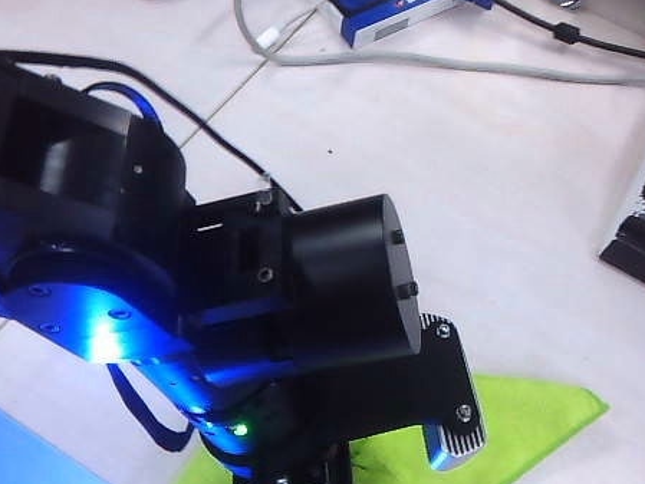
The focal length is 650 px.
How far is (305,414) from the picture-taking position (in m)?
0.293

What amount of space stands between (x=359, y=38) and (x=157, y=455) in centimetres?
38.9

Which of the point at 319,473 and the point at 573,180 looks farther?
the point at 573,180

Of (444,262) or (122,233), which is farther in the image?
(444,262)

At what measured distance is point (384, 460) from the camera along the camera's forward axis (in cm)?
39.5

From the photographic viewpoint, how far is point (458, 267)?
1.593ft

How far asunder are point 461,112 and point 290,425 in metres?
0.367

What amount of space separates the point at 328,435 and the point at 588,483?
0.213 m

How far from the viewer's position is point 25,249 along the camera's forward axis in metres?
0.177

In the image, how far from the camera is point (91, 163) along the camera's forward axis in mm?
189

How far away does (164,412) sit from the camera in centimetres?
41.3

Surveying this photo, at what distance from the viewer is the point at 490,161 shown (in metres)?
0.542

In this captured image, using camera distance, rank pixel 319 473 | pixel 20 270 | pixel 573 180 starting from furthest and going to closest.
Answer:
pixel 573 180 > pixel 319 473 > pixel 20 270

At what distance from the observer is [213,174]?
51.0 cm

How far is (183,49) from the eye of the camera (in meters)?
0.576

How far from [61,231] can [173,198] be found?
0.166 ft

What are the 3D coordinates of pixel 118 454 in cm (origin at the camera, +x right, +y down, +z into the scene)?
(-12.2, 12.8, 39.8)

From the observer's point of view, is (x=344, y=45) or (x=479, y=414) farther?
(x=344, y=45)

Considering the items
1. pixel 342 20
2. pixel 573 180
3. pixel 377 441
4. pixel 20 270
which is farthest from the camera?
pixel 342 20

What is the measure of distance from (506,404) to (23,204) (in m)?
0.337

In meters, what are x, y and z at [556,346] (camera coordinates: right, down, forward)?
(0.166, 0.075, 0.459)

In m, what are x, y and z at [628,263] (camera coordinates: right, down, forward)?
(0.231, 0.016, 0.486)

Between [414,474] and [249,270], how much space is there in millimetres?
235
